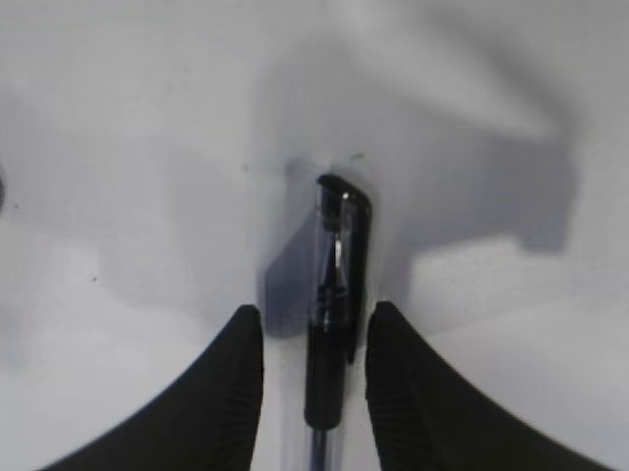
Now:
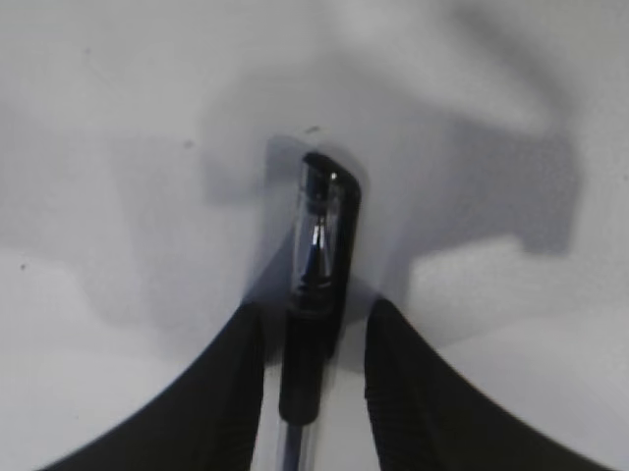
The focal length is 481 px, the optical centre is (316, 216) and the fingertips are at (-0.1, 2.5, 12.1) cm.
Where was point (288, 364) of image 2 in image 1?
[310, 370]
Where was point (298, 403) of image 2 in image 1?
[321, 409]
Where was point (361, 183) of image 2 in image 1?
[371, 199]
